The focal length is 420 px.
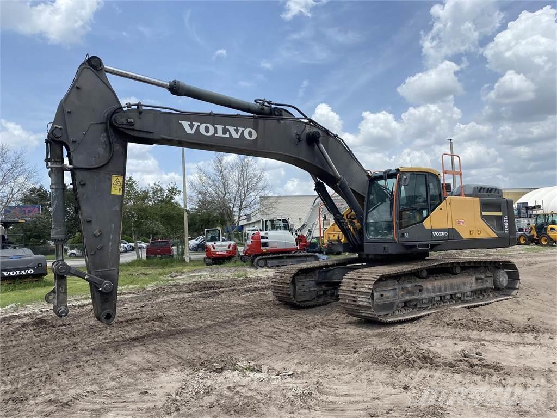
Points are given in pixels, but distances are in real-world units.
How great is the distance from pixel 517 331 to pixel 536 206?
2895cm

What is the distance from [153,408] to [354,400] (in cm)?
203

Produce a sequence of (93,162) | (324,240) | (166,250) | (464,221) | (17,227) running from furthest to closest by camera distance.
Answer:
(17,227), (166,250), (324,240), (464,221), (93,162)

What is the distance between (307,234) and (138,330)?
1477cm

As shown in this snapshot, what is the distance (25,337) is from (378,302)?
240 inches

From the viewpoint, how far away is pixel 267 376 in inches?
197

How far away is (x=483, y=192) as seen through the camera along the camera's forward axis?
9266 millimetres

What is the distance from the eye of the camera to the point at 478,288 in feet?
29.5

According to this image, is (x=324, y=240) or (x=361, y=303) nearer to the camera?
(x=361, y=303)

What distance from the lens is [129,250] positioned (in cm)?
4925

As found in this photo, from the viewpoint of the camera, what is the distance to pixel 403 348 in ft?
18.5

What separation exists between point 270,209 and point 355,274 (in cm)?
3011

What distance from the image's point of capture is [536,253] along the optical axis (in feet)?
73.6

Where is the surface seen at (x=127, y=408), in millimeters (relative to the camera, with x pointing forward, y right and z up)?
(4254, -1531, -2015)

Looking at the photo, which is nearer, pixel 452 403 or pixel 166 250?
pixel 452 403

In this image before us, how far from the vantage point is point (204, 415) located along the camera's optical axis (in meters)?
4.03

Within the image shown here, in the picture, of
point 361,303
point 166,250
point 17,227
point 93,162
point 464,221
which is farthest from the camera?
point 17,227

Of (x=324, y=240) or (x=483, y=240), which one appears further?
(x=324, y=240)

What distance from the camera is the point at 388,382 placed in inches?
185

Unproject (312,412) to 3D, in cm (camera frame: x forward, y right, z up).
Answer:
(403, 33, -195)

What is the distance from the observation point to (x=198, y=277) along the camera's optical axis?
53.9 ft

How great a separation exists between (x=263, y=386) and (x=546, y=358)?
367 centimetres

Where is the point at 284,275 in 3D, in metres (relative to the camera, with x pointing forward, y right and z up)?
(8.97, 0.13, -1.41)
